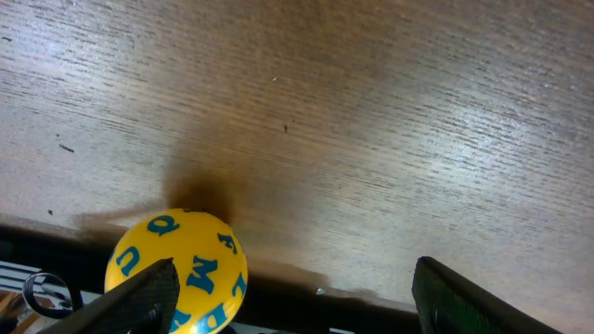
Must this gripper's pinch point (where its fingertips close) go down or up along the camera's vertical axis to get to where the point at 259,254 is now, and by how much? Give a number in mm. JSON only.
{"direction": "down", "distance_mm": 21}

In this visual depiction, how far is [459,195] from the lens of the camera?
0.136 meters

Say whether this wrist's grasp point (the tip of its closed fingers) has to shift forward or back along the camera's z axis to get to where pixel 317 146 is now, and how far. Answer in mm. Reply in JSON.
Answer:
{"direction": "forward", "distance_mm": 29}

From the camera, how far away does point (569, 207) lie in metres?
0.135

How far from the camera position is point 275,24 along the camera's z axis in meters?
0.092

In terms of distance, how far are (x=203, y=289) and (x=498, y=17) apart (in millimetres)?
139

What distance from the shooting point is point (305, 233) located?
0.555 feet

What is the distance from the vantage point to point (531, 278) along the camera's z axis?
18.0 cm

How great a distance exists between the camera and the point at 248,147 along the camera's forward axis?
0.128m

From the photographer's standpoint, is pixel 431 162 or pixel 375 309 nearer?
pixel 431 162

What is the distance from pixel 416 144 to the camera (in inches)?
4.68

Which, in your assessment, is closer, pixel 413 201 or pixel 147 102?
pixel 147 102

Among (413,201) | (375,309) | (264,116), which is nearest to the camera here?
(264,116)

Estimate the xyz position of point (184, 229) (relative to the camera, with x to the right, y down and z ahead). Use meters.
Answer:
(-0.050, 0.027, 0.133)

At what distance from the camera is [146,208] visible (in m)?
0.167

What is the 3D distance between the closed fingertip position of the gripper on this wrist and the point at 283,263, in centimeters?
10.5

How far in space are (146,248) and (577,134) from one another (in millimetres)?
172

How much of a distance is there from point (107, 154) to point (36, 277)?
0.397 feet

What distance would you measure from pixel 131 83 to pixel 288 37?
0.063m

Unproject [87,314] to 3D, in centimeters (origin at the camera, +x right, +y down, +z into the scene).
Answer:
(-4.3, 3.0, 6.1)

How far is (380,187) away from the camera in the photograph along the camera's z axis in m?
0.138

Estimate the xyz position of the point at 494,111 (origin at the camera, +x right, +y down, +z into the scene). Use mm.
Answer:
(69, -20, 106)

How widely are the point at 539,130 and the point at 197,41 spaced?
0.410 ft

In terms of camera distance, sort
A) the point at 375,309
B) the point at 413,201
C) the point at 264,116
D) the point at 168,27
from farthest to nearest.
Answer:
1. the point at 375,309
2. the point at 413,201
3. the point at 264,116
4. the point at 168,27

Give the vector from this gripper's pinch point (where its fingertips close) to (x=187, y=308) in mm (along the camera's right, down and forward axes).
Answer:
(-43, 22, 22)

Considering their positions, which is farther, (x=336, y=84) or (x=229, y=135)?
(x=229, y=135)

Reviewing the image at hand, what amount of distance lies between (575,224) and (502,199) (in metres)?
0.043
